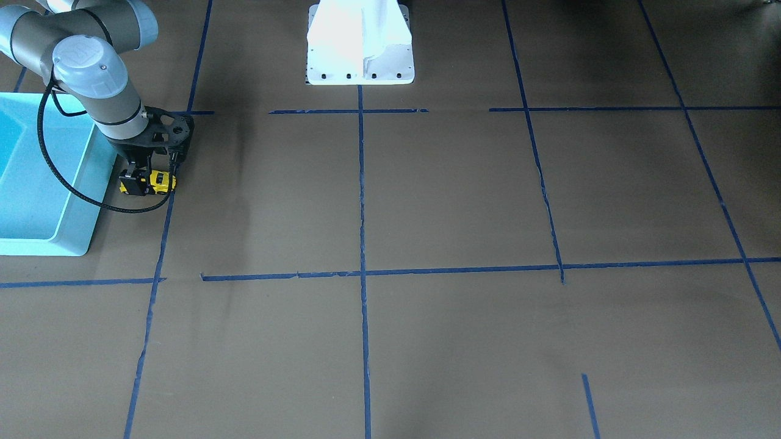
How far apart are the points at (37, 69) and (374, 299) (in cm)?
62.6
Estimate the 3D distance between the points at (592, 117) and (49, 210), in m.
1.207
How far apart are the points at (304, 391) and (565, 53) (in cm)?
102.6
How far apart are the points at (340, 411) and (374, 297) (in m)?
0.209
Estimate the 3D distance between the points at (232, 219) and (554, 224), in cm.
67.5
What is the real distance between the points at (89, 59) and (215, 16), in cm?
63.6
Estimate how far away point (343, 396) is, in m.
0.744
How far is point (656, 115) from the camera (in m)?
1.024
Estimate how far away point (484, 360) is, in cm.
77.6
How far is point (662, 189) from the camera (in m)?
0.943
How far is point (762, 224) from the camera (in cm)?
92.2
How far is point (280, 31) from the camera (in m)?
1.082
